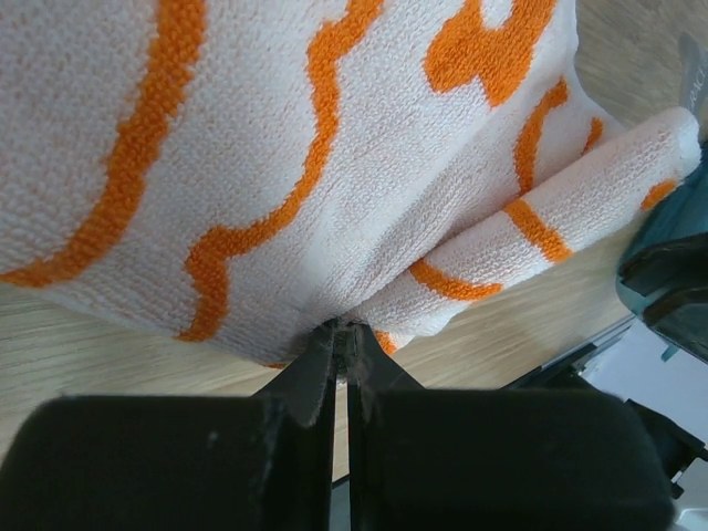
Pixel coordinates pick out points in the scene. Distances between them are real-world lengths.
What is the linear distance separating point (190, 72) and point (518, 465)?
74mm

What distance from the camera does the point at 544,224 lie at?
124 millimetres

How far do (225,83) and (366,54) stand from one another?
0.103ft

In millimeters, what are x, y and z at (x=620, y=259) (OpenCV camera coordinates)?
(247, -8, 401)

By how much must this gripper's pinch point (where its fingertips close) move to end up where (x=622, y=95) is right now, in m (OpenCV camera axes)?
(0.131, -0.100, 0.055)

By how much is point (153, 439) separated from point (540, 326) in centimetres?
37.6

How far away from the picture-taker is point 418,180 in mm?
120

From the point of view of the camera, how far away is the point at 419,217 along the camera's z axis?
0.127m

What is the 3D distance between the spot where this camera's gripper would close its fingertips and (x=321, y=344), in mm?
41

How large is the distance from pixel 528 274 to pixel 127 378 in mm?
118

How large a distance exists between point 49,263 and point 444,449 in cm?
7.6

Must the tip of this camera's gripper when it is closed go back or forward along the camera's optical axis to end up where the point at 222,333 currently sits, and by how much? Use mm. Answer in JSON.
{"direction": "back", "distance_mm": 42}

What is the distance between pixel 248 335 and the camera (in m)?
0.113

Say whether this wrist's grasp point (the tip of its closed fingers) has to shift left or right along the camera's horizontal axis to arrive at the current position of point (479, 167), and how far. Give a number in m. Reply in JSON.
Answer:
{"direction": "right", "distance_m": 0.041}

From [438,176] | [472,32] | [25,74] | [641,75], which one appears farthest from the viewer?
[641,75]

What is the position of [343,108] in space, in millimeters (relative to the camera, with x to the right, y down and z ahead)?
(-3, -35, 95)

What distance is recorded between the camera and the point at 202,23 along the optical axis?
6.9cm

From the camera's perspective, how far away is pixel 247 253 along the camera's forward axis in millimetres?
98

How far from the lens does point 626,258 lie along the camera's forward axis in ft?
1.301

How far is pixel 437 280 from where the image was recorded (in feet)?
0.429

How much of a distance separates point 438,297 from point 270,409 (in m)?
0.103

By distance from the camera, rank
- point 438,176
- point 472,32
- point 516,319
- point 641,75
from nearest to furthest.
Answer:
point 472,32 < point 438,176 < point 641,75 < point 516,319

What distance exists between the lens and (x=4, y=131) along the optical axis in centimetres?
6.4

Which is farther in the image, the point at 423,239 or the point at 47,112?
the point at 423,239

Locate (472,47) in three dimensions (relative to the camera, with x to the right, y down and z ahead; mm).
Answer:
(28, -53, 104)

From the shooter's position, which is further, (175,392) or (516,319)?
(516,319)

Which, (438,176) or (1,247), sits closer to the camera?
(1,247)
